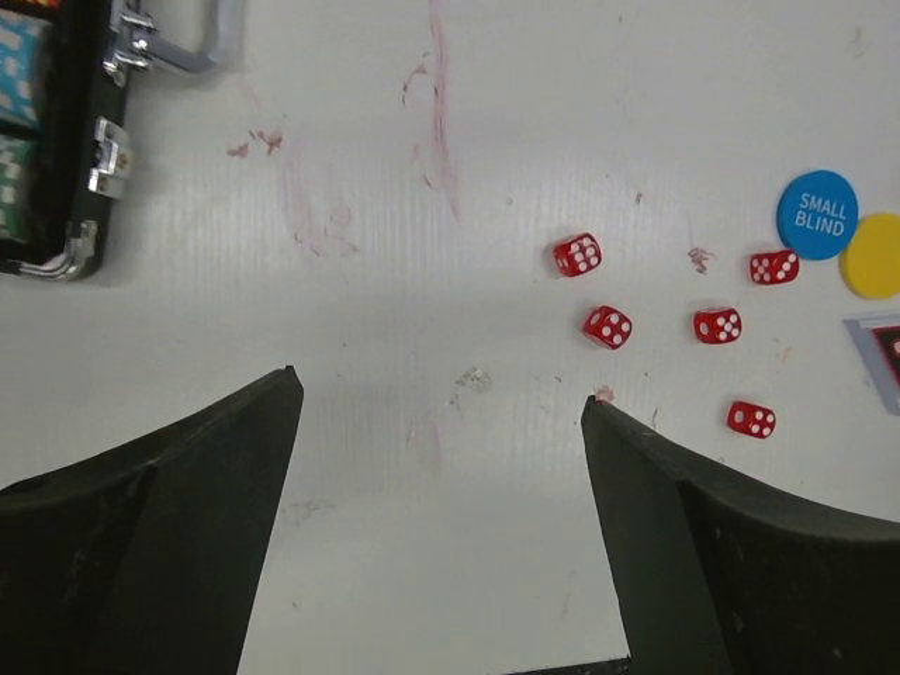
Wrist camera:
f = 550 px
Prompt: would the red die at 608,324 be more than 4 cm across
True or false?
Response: false

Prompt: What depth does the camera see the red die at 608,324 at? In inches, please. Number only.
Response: 10.9

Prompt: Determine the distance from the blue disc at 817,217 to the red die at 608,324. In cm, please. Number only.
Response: 14.4

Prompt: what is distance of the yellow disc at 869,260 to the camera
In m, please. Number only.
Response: 0.318

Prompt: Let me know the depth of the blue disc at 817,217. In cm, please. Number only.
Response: 30.6

